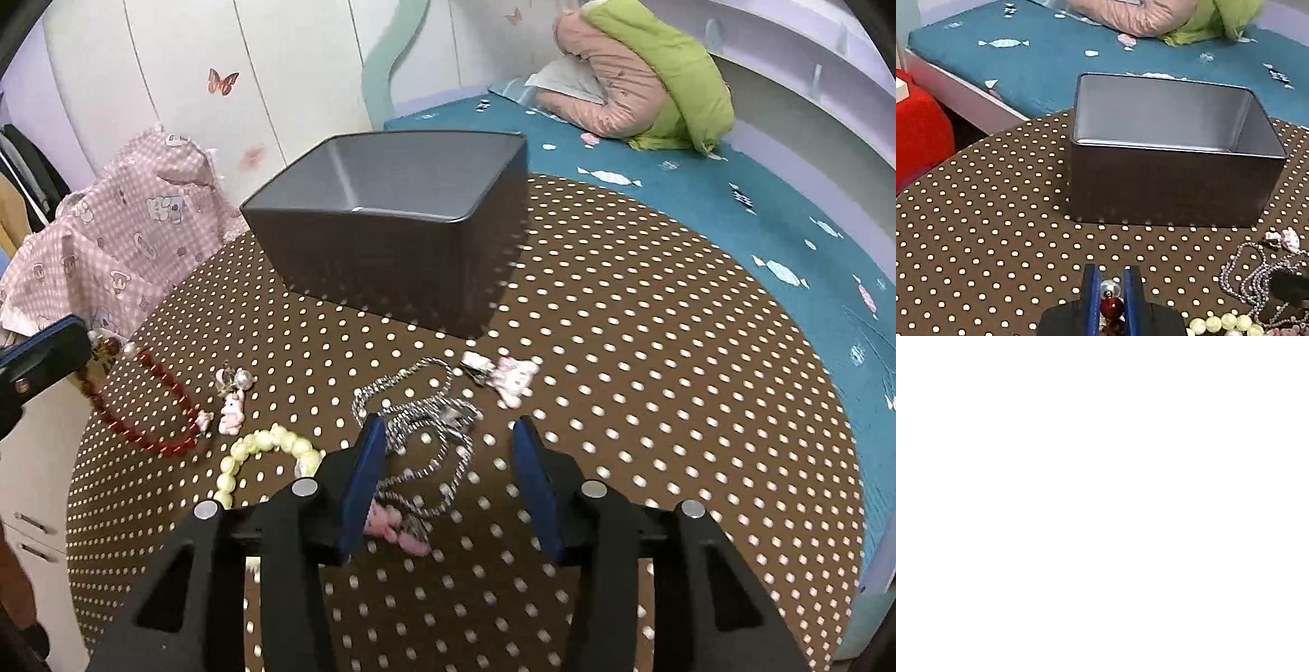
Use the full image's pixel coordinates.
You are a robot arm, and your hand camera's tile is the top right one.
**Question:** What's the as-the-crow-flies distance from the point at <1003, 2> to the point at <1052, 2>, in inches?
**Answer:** That's roughly 8.5 inches.

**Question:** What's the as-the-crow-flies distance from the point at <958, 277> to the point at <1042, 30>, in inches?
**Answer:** That's roughly 46.1 inches.

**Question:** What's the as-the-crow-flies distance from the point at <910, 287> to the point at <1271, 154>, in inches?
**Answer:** That's roughly 9.7 inches.

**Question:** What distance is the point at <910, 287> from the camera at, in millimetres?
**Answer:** Estimated at 213 millimetres.

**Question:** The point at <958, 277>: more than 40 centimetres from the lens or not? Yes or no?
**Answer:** No

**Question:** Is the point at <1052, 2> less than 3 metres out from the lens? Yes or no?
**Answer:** Yes

